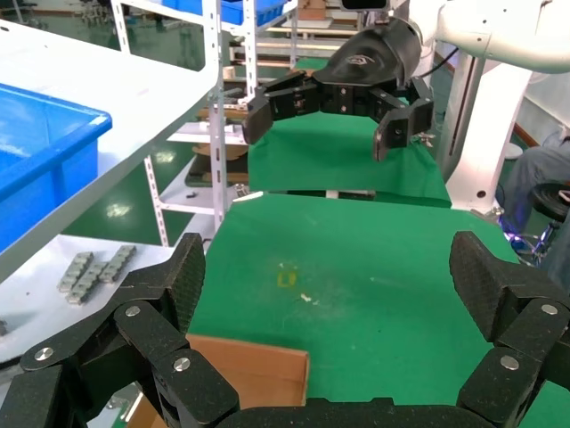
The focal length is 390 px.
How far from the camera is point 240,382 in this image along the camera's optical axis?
503mm

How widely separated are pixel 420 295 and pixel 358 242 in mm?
167

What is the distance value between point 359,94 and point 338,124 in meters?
1.08

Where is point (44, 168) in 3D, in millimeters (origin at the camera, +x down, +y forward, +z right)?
(-36, 308, -188)

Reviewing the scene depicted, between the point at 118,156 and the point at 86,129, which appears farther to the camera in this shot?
the point at 118,156

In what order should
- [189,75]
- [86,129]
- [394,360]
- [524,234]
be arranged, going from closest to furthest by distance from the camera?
[86,129] → [394,360] → [189,75] → [524,234]

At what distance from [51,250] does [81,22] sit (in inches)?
192.63

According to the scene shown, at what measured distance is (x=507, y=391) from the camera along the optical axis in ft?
0.24

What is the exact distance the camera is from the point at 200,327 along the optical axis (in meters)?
0.58

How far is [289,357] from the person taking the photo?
481 mm

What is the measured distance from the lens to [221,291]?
0.65m

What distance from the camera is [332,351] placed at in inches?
21.66

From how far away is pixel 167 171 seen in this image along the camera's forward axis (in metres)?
2.78

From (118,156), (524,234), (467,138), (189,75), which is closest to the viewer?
(118,156)

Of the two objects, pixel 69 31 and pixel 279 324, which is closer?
pixel 279 324

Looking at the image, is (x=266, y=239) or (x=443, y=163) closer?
(x=266, y=239)

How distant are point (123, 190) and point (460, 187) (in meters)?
2.04

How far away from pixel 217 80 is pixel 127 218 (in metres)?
1.85

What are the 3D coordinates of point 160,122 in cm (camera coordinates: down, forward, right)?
(-12.2, 52.4, -16.5)

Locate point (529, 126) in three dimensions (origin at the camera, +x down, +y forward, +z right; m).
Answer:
(-0.827, 3.547, 2.301)

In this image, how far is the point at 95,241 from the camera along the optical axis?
0.93 metres

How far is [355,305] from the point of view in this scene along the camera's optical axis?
0.62 metres

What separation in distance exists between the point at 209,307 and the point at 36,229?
0.34 m
